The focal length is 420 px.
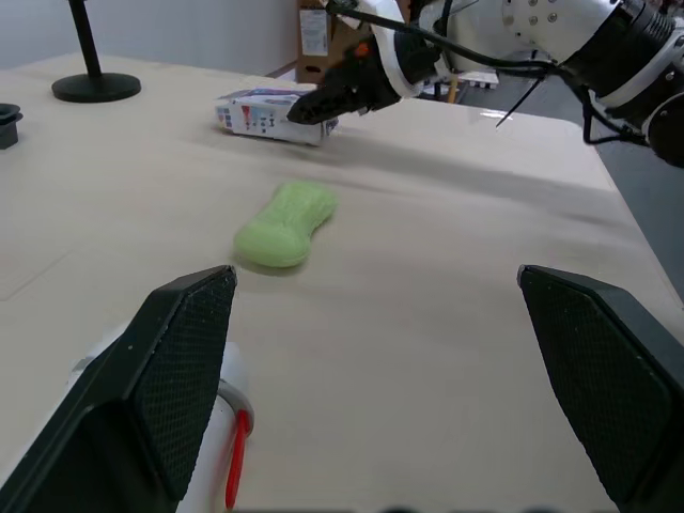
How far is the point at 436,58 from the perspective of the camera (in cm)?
32.1

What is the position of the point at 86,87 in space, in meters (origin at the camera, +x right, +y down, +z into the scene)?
(-0.307, -0.201, 0.492)

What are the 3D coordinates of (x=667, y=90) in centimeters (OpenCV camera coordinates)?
(21.6, -11.0, 27.6)

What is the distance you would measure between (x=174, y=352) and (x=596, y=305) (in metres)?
0.072

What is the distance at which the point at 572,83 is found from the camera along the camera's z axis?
1.017 ft

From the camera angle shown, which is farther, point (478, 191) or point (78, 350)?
point (478, 191)

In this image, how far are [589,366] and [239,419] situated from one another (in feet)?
0.412

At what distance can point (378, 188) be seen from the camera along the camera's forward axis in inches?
14.45

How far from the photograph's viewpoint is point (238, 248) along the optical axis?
0.858ft

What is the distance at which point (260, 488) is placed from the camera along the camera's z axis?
0.509 ft

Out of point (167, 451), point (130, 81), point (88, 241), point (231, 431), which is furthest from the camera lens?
point (130, 81)

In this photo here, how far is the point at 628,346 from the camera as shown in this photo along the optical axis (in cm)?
6.4

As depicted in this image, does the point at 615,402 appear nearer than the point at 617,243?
Yes

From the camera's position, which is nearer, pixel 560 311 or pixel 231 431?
pixel 560 311

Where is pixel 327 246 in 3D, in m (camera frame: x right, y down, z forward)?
(-0.012, -0.007, 0.297)

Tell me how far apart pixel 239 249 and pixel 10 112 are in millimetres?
289

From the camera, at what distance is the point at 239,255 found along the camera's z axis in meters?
0.278

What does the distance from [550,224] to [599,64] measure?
11.9 cm

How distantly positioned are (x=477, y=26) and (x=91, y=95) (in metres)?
0.429

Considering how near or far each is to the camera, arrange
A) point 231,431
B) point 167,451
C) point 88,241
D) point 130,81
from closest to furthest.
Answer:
point 167,451
point 231,431
point 88,241
point 130,81

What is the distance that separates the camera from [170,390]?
0.066 m

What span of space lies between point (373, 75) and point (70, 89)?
0.374 metres

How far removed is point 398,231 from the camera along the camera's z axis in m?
0.315
